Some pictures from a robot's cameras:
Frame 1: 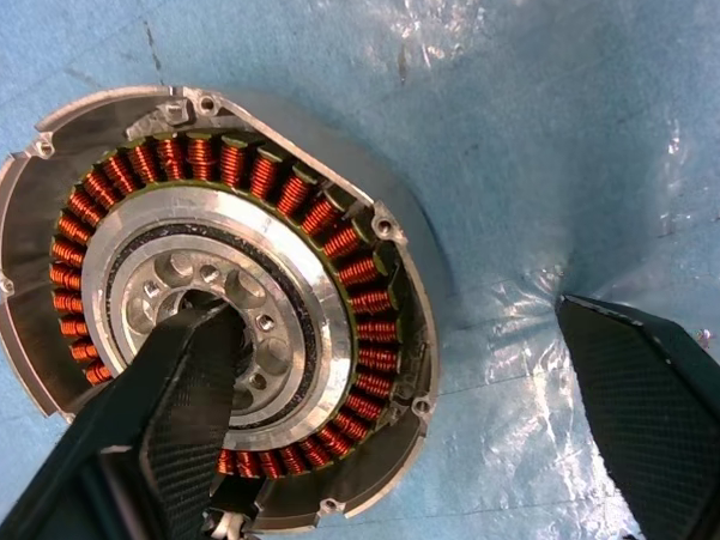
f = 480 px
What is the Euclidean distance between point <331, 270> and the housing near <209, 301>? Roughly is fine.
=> 26mm
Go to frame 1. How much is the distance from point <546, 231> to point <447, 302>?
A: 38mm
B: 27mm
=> B: 27mm
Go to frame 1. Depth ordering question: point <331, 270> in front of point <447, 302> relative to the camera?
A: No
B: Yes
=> B: Yes
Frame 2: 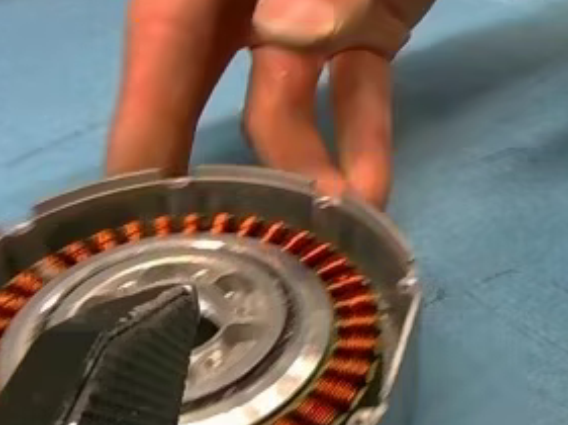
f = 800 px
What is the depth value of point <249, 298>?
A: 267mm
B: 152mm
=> B: 152mm
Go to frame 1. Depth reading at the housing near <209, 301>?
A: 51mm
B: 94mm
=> B: 94mm
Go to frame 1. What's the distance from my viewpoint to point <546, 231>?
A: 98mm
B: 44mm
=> A: 98mm
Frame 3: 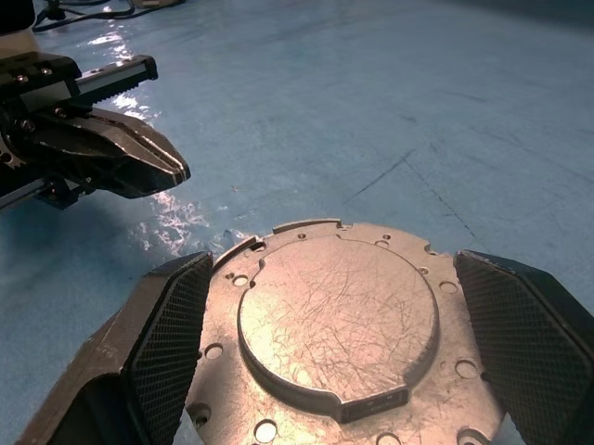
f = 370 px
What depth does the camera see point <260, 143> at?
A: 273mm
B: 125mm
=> A: 273mm
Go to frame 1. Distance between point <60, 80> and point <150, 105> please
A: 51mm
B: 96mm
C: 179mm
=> A: 51mm
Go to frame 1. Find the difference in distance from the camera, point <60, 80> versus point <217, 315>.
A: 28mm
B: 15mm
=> A: 28mm
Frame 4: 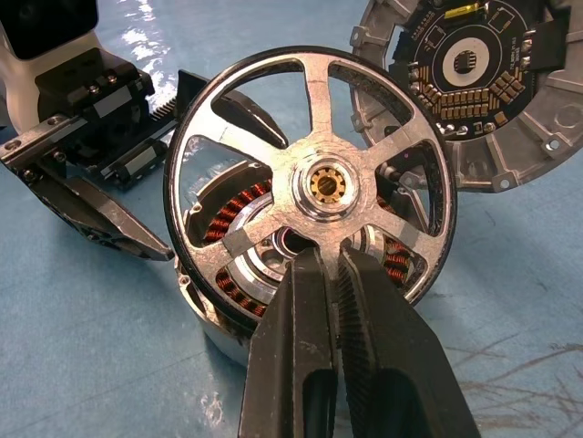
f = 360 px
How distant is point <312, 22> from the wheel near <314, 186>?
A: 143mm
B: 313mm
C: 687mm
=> B: 313mm
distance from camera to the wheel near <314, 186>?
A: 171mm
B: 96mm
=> B: 96mm
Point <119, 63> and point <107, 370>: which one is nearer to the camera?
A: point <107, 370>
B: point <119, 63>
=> A: point <107, 370>
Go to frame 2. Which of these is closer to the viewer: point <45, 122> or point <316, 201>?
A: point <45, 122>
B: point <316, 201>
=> B: point <316, 201>
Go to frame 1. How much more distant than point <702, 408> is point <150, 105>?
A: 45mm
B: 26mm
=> B: 26mm
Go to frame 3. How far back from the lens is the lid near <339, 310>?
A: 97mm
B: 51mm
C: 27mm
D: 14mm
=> A: 97mm
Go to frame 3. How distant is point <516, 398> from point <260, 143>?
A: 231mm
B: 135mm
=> A: 231mm
